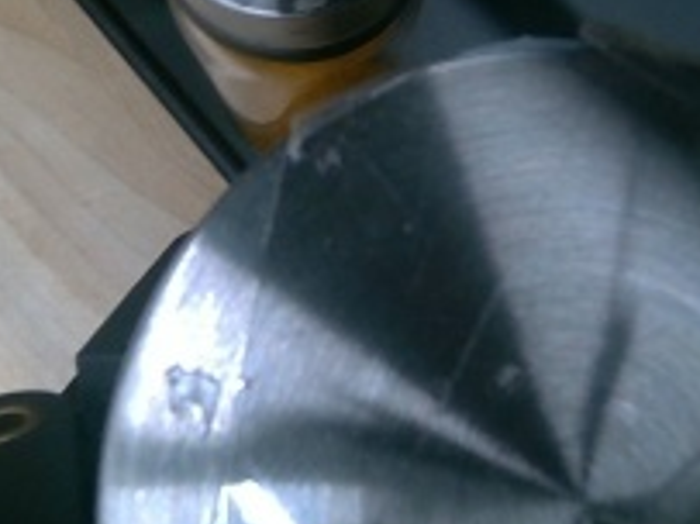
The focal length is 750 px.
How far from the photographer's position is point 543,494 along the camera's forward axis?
6.7 cm

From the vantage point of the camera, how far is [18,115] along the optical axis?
0.285 m

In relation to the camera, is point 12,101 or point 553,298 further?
point 12,101

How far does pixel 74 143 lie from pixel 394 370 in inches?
9.56

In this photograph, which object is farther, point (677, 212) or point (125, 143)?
point (125, 143)

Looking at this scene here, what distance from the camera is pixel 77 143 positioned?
28.3 cm

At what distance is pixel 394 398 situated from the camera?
0.070 m

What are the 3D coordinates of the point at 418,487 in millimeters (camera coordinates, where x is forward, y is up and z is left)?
(69, -20, -6)

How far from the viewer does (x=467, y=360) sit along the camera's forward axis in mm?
70

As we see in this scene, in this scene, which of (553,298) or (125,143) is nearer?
(553,298)

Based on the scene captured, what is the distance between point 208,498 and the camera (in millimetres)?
71

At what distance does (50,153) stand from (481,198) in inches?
9.63

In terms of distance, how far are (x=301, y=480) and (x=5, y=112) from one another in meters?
0.260

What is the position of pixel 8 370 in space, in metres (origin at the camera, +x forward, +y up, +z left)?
(0.271, -0.037, 0.117)

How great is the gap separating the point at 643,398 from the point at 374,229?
0.098 ft

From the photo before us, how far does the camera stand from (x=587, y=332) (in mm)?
69

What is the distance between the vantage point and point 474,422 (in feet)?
0.227

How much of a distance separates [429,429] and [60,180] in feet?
0.800

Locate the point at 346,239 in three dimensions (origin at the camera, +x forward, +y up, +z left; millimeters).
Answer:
(74, 2, 0)

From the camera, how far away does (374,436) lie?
2.75 inches
